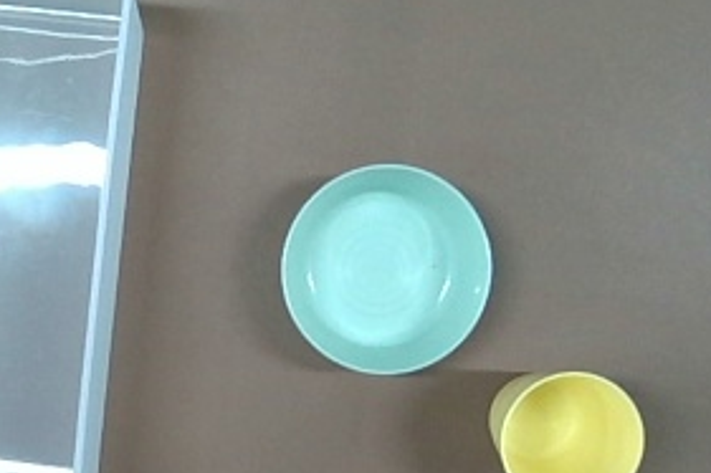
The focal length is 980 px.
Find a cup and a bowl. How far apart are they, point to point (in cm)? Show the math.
Cup: pixel (570, 441), depth ≈ 59.6 cm
Bowl: pixel (390, 271), depth ≈ 60.5 cm
Difference across the image ≈ 15.0 cm
Depth difference = 60.5 - 59.6 = 0.9 cm
Total distance = √(difference across the image² + depth difference²) = √(15.0² + 0.9²) = 15.0 cm
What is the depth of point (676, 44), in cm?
57.9
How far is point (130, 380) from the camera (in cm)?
62.4
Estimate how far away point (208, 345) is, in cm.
61.9
